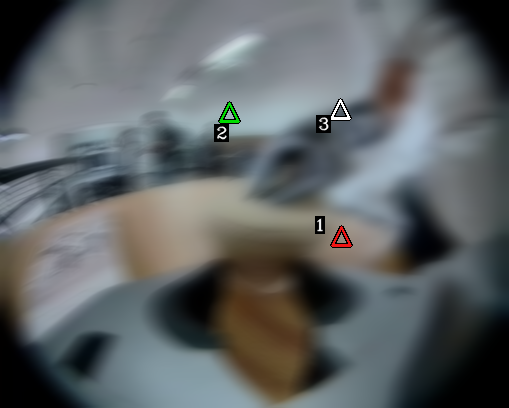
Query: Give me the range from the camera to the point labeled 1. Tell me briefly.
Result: About 9 in from the camera.
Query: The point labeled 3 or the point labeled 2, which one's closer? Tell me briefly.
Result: The point labeled 3.
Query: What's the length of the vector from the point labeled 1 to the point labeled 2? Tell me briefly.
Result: Roughly 180 in.
